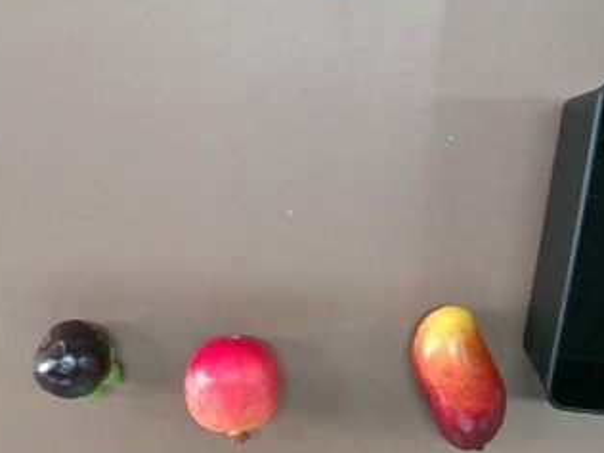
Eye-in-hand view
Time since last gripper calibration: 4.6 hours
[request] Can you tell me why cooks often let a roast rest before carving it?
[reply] Resting helps the meat hold on to its juices when it is cut.
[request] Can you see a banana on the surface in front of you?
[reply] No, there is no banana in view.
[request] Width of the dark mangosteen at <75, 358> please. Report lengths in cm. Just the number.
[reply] 6.3
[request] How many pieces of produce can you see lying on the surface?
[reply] Three pieces
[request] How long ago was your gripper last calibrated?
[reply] My gripper was last calibrated 4.6 hours ago.
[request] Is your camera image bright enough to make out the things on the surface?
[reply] Yes, the lighting is bright enough to see them clearly.
